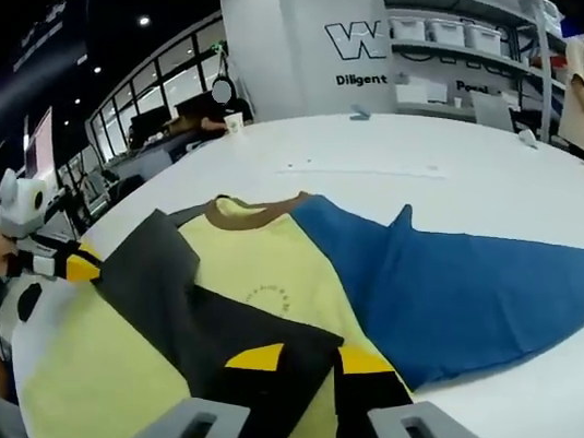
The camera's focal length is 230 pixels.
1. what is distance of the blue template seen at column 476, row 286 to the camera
Around 4.7 inches
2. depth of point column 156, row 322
Around 6.5 inches
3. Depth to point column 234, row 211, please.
Around 11.6 inches
